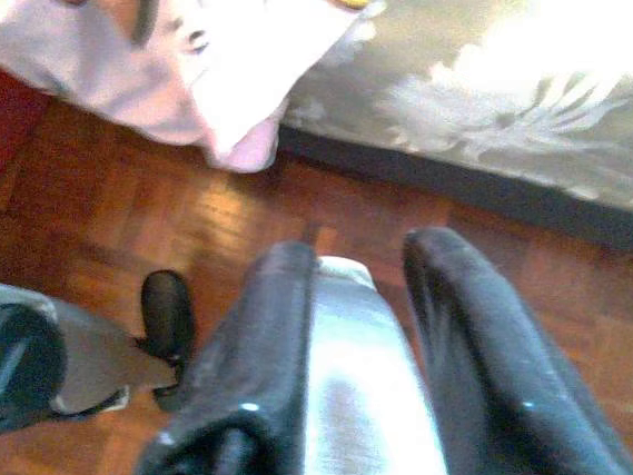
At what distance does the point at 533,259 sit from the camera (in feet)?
2.275

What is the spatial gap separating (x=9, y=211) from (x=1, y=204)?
17 millimetres

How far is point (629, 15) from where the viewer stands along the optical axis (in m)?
0.267

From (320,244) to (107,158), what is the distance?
1.137 ft

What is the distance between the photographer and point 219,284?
0.679m

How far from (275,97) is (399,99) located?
0.125m

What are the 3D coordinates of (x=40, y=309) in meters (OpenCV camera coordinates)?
(-0.200, 0.052, 0.325)

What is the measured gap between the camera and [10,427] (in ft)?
0.981

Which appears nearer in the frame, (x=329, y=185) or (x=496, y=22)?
(x=496, y=22)

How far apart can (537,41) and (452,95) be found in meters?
0.064

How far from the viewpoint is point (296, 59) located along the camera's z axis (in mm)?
246

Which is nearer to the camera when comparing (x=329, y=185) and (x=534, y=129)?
(x=534, y=129)

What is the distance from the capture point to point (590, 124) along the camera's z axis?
0.313 meters

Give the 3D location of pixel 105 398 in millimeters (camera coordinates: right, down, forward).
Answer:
(-209, 159, 444)

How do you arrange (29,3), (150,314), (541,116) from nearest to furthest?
(29,3)
(541,116)
(150,314)

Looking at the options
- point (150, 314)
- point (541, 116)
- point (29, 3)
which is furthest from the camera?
point (150, 314)

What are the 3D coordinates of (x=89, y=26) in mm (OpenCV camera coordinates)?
(-147, -137, 286)

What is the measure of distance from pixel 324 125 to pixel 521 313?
39.9cm

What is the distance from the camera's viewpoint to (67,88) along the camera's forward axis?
1.111 feet

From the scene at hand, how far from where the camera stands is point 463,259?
8.1 centimetres

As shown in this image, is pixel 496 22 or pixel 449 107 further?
pixel 449 107

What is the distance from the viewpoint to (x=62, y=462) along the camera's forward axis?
2.179ft

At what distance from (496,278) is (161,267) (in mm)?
659
